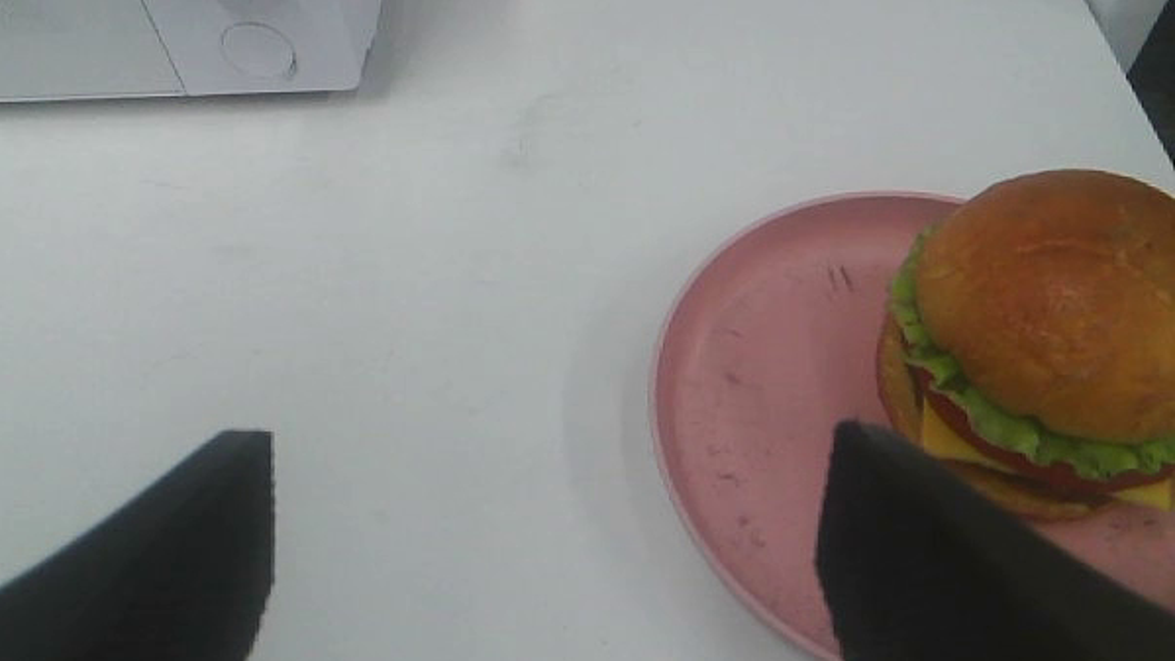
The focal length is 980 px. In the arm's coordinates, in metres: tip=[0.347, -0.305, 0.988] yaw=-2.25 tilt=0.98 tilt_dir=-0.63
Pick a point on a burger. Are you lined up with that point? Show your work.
Burger: at (1048, 320)
Spot straight below the gripper: below the picture
Gap right in the picture ≈ 0.144 m
Gap up in the picture ≈ 0.106 m
Picture right, in the arm's axes = (cos(yaw), sin(yaw)) = (cos(-2.25), sin(-2.25)) = (-0.628, -0.778)
Picture up, in the arm's axes = (-sin(yaw), cos(yaw)) = (0.778, -0.628)
Move = gap right * picture right + gap up * picture up = 0.144 * (-0.628, -0.778) + 0.106 * (0.778, -0.628) = (-0.008, -0.179) m
Target = tip + move = (0.347, -0.305) + (-0.008, -0.179) = (0.339, -0.484) m
Length of the move = sqrt((-0.008)^2 + (-0.179)^2) = 0.179 m
Lined up (within 0.02 m)? 0.179 >= 0.02, so no
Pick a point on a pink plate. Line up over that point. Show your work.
Pink plate: at (766, 379)
Spot straight below the gripper: below the picture
Gap right in the picture ≈ 0.079 m
Gap up in the picture ≈ 0.142 m
Picture right, in the arm's axes = (cos(yaw), sin(yaw)) = (cos(-2.25), sin(-2.25)) = (-0.628, -0.778)
Picture up, in the arm's axes = (-sin(yaw), cos(yaw)) = (0.778, -0.628)
Move = gap right * picture right + gap up * picture up = 0.079 * (-0.628, -0.778) + 0.142 * (0.778, -0.628) = (0.061, -0.151) m
Target = tip + move = (0.347, -0.305) + (0.061, -0.151) = (0.408, -0.456) m
Length of the move = sqrt(0.061^2 + (-0.151)^2) = 0.163 m
Lined up before moving (within 0.02 m)? 0.163 >= 0.02, so no
